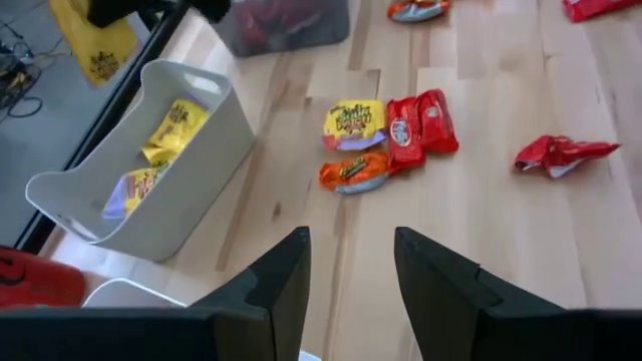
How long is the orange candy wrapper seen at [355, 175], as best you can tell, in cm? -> 6.7 centimeters end to end.
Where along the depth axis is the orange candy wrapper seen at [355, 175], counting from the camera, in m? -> Depth: 0.311 meters.
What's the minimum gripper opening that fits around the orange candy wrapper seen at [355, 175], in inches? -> 1.3 inches wide.
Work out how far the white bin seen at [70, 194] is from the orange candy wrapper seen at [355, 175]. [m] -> It's about 0.299 meters.
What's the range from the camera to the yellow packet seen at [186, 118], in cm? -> 38.5 centimeters, roughly.
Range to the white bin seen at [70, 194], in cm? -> I'd say 33.9 centimeters.
